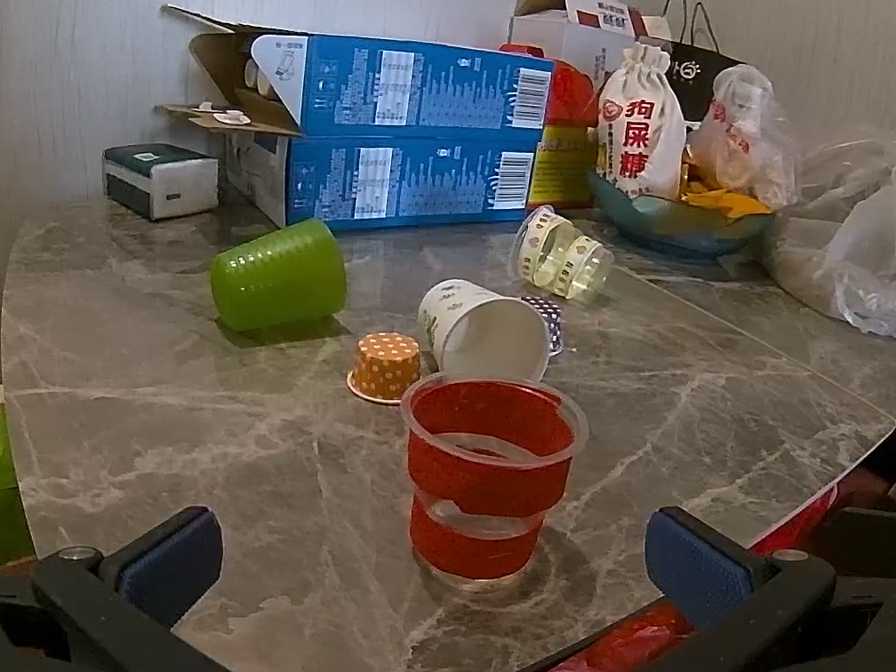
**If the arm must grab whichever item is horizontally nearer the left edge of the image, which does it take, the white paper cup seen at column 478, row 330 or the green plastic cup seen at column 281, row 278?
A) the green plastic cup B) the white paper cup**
A) the green plastic cup

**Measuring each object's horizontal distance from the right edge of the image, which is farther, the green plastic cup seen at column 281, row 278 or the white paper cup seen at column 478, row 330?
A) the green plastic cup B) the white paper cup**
A) the green plastic cup

